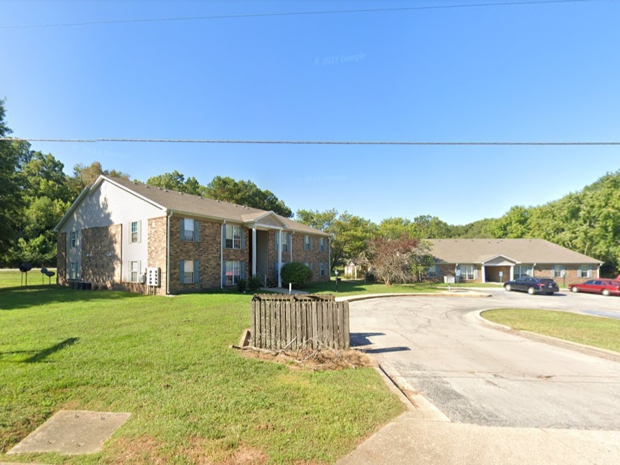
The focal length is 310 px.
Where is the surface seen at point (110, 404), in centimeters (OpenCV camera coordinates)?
(-288, 248, 432)

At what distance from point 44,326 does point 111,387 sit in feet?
21.0

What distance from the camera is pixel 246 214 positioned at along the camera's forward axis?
1031 inches

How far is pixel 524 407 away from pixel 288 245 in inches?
921

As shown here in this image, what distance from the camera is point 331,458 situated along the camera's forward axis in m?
3.26

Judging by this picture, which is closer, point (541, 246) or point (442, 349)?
point (442, 349)

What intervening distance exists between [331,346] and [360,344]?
59.1 inches

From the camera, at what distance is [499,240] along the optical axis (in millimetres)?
45568

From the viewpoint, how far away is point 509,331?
10683 millimetres

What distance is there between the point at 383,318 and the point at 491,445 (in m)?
9.08

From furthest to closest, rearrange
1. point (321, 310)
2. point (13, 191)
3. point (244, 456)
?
point (13, 191) > point (321, 310) > point (244, 456)

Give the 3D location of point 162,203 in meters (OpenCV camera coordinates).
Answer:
(-9.53, -1.87, 19.46)

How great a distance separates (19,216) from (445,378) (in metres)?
35.5

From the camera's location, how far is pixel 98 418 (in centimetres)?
395

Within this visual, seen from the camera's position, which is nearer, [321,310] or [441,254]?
[321,310]

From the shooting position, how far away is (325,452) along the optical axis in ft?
10.9

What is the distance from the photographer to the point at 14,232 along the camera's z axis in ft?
75.5

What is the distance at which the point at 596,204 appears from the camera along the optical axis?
4163 cm

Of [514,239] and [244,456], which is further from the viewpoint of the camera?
[514,239]

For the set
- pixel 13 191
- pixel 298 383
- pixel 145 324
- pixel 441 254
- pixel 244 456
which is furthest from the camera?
pixel 441 254

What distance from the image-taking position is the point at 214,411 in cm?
413

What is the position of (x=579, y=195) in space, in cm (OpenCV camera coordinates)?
(4254, -585, 5012)

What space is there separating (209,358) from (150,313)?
6664mm
